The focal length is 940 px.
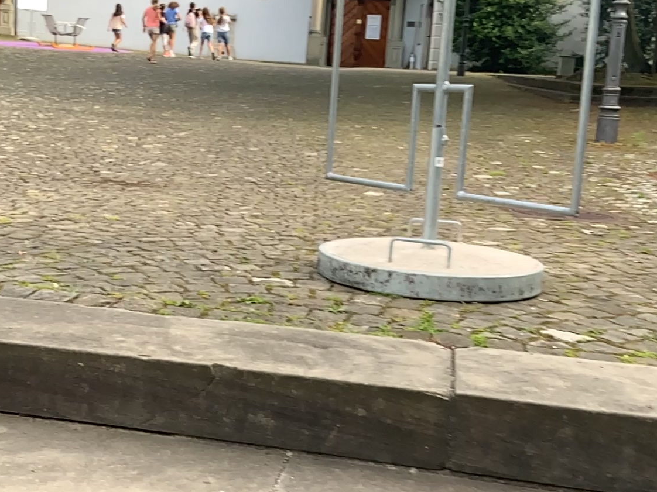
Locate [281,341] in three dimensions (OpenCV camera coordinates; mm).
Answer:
(-99, 200, 1967)

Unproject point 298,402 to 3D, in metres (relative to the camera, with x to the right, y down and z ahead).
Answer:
(-0.05, 0.29, 1.72)

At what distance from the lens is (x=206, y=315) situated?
7.23 ft

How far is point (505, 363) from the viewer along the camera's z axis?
1839 mm

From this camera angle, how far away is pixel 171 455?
1.69 metres

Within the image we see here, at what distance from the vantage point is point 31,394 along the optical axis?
1.79m

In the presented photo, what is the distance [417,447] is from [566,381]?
0.98 ft

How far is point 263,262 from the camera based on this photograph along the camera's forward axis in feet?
9.71

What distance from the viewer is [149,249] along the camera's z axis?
3061 mm

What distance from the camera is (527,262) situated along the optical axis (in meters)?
2.71

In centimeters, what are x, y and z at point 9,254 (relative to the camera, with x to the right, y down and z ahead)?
(-98, 3, 281)

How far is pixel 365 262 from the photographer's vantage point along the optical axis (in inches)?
102

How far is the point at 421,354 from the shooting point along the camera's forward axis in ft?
6.19
